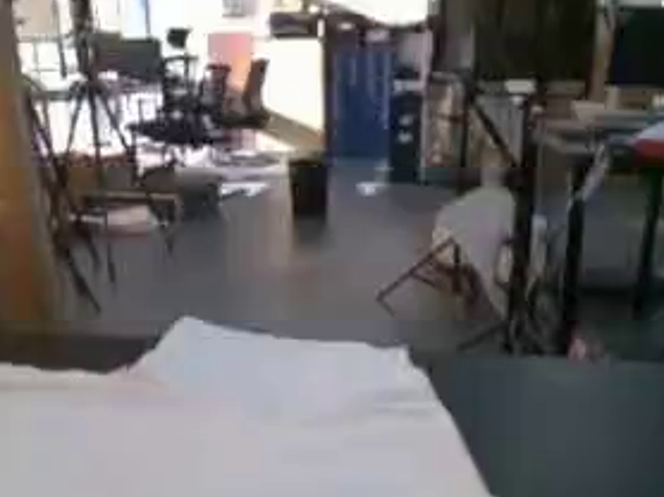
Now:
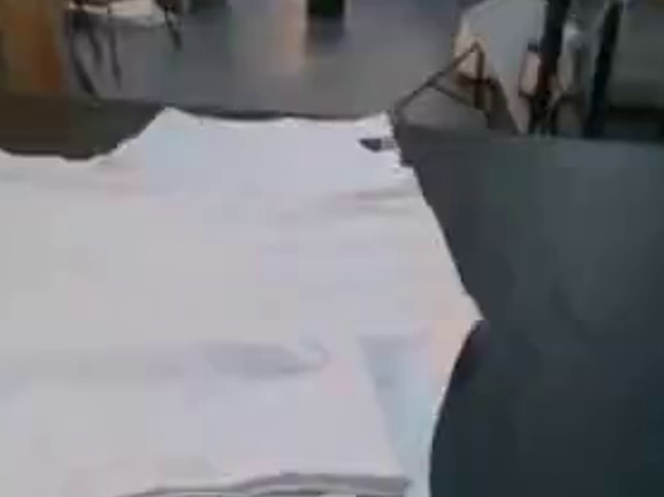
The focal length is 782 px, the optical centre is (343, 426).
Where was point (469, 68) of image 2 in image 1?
[446, 258]
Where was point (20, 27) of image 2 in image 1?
[7, 250]
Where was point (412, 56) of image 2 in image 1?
[391, 248]
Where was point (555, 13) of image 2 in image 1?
[523, 210]
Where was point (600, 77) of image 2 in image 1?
[571, 265]
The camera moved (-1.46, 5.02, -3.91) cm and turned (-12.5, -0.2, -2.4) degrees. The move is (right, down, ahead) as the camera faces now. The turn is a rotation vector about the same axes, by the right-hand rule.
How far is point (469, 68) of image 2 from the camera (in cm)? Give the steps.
In image 1: (446, 258)
Lens distortion: small
With the camera's turn undone = (446, 258) rotated by (12.5, 0.2, 2.4) degrees = (468, 73)
Disparity in y = 73 - 68 = 5 px, too small to triangulate
Estimated depth ≈ 353.3 cm
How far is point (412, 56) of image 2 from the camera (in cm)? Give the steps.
In image 1: (391, 248)
Lens distortion: small
With the camera's turn undone = (391, 248) rotated by (12.5, 0.2, 2.4) degrees = (409, 58)
Disparity in x = 409 - 412 = -3 px, too small to triangulate
Estimated depth ≈ 422.7 cm
